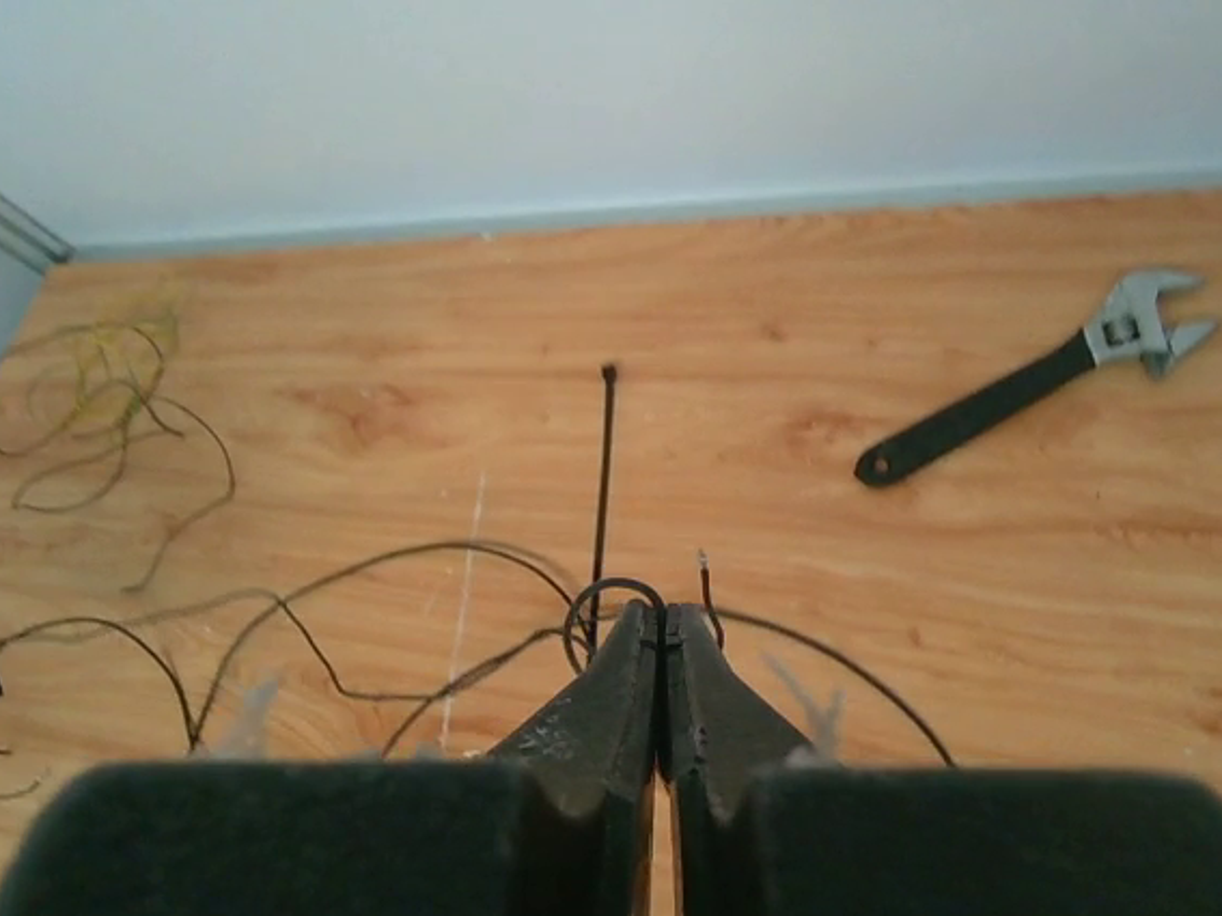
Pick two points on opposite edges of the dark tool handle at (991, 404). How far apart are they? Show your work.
Real size ≈ 13.0 cm
Edge pixels: (858, 478), (1088, 351)
Apparent size = √((1088 − 858)² + (478 − 351)²) = 263 px
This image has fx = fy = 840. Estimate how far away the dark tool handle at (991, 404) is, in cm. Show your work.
Depth = focal length × real size / apparent size = 840 × 13.0 / 263 = 41.5 cm
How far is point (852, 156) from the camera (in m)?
0.499
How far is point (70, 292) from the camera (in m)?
0.748
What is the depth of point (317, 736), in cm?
48.2
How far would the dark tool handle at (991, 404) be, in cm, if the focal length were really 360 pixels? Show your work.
Depth = focal length × real size / apparent size = 360 × 13.0 / 263 = 17.8 cm
